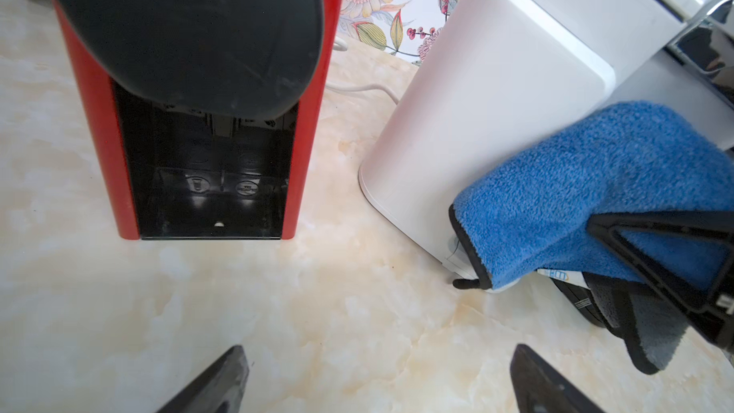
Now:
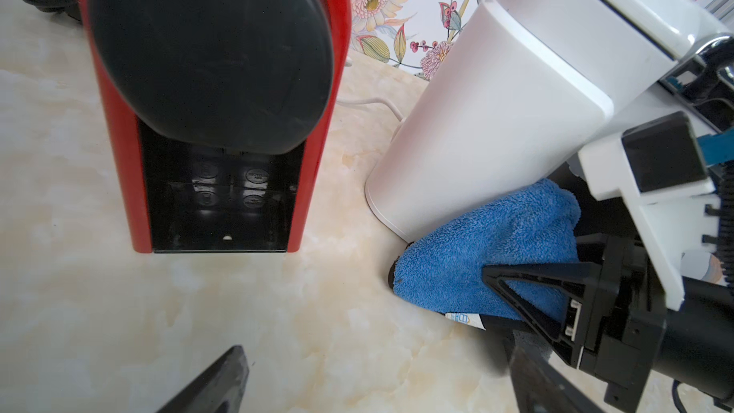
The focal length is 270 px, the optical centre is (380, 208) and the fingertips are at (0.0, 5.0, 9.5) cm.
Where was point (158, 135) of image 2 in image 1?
[134, 100]
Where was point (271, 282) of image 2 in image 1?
[265, 269]
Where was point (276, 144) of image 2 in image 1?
[263, 109]
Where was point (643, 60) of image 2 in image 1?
[649, 22]
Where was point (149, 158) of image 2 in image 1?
[133, 137]
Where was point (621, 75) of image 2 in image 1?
[624, 39]
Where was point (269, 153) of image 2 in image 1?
[256, 119]
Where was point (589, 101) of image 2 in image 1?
[589, 71]
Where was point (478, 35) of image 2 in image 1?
[473, 1]
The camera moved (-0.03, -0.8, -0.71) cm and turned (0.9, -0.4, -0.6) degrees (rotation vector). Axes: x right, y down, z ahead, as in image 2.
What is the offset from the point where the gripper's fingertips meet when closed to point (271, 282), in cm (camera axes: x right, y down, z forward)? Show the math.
In image 1: (265, 269)
Lens distortion: small, but non-square pixels can throw off triangulation
Estimated depth ≈ 20.4 cm
Right of the camera ≈ -8.3 cm
Down from the camera ≈ 5.2 cm
Offset = (right, down, depth) - fingertips = (-8.3, 5.2, 20.4) - (0.0, 5.0, 9.5) = (-8.3, 0.2, 10.9) cm
Is that point where the fingertips would close? no
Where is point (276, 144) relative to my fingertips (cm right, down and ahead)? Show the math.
In image 1: (263, 109)
Lens distortion: small
With the camera's turn undone = (263, 109) rotated by (-0.9, 0.4, 0.6) degrees = (267, 113)
Disparity in y = 113 - 144 = -31 px
Pixels from centre = 113 - 208 = -95 px
Depth = (focal length * move down - pixels from centre * move ahead) / disparity = (270 * (-0.8) - (-95) * (-0.71)) / (-31) = (-216 - 67.45) / (-31) = -283.45 / (-31) = 9.1 cm
Right of the camera ≈ -3.5 cm
Down from the camera ≈ -2.0 cm
Offset = (right, down, depth) - fingertips = (-3.5, -2.0, 9.1) - (0.0, 5.0, 9.5) = (-3.5, -7.0, -0.4) cm
Is that point where the fingertips would close? no
